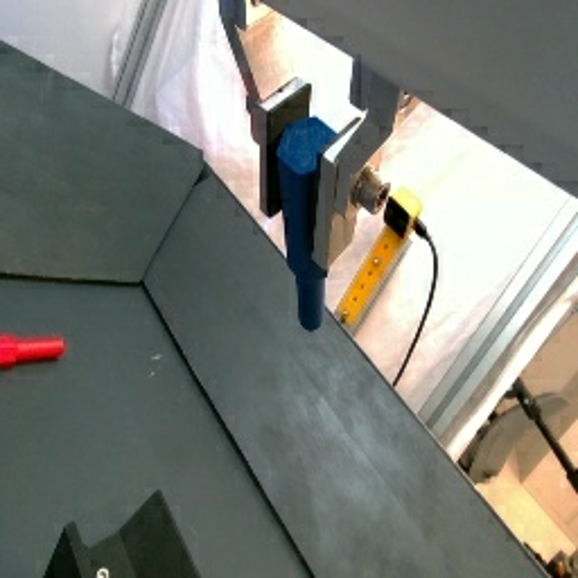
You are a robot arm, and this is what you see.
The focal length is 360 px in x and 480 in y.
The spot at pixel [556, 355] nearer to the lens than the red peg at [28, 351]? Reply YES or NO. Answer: NO
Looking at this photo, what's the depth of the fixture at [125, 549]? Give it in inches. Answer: 11.5 inches
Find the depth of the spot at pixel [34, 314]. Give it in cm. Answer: 40.4 centimeters
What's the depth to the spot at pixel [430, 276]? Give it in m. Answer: 0.567 meters
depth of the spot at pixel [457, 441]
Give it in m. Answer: 0.490 meters
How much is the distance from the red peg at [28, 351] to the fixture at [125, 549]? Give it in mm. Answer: 179 millimeters
